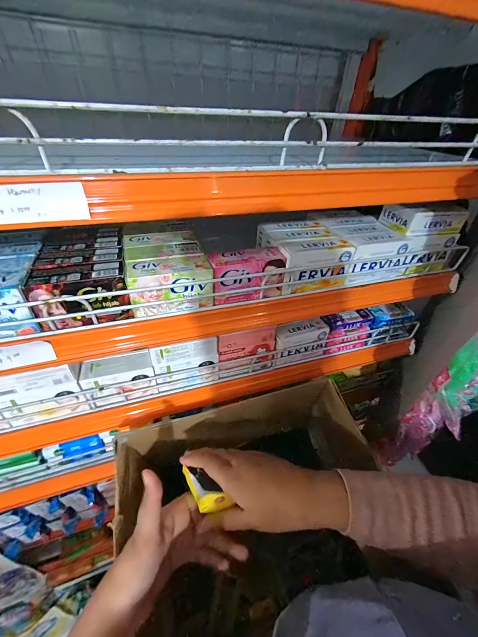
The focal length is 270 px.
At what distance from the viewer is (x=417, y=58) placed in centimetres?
45.1

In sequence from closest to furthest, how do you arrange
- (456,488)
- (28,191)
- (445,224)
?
1. (28,191)
2. (456,488)
3. (445,224)

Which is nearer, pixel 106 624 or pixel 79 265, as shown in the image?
pixel 106 624

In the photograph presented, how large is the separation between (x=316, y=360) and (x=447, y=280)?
0.827ft

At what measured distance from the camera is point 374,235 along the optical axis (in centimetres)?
37.8

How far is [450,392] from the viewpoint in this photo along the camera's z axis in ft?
1.179

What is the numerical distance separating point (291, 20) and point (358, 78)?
0.164 meters

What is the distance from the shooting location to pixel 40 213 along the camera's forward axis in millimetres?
213

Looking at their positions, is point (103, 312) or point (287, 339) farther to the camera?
point (287, 339)

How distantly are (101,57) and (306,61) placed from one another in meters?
0.370

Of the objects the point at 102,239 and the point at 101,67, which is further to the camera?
the point at 101,67

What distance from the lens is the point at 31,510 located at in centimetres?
48.9

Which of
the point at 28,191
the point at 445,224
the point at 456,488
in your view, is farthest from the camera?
the point at 445,224

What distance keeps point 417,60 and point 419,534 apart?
0.677m

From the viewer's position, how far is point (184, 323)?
0.344 m

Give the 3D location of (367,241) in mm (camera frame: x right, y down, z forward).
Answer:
(171, -103, 361)

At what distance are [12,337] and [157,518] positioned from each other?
229mm

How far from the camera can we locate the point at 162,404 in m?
0.413

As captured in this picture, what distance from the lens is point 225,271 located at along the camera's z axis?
31.0cm

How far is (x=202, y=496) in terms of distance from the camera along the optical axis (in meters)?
0.290

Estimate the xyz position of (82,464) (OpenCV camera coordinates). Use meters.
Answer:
(-0.272, 0.253, 0.471)

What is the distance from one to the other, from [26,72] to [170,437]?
610 mm

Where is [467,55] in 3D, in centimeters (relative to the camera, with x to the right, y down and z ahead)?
(37.5, -43.1, 44.5)
